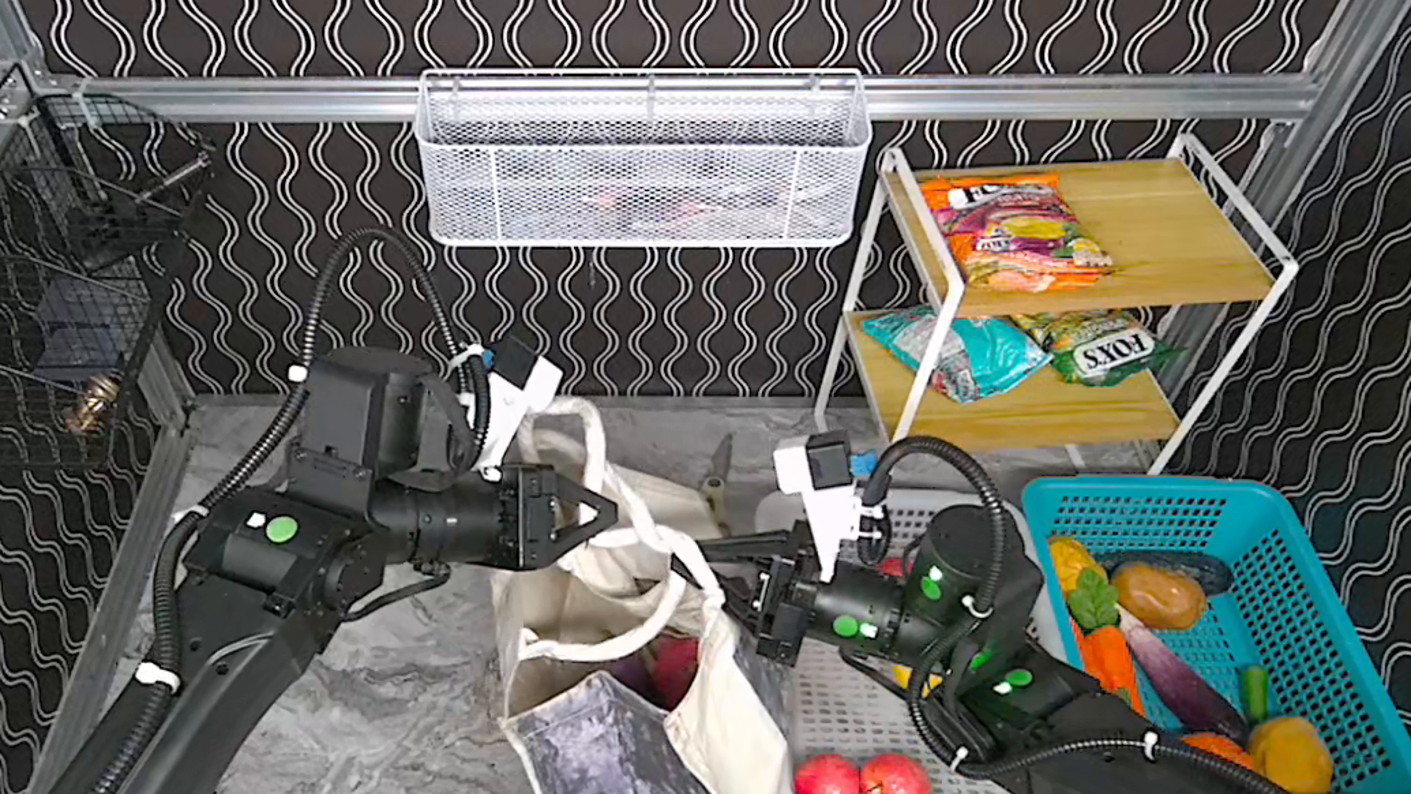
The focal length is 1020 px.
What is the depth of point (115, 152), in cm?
100.5
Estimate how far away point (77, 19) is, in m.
0.913
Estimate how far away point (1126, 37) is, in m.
0.932
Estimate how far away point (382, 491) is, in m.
0.592
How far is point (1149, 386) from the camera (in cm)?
102.3
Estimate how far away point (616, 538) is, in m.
0.695
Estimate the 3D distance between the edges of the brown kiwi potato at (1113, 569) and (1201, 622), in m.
0.094
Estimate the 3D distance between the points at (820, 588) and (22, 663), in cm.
75.7
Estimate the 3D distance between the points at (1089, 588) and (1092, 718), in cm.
46.8
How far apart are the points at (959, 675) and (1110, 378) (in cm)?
54.2
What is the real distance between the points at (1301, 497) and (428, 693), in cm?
86.5
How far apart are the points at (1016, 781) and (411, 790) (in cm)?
53.8
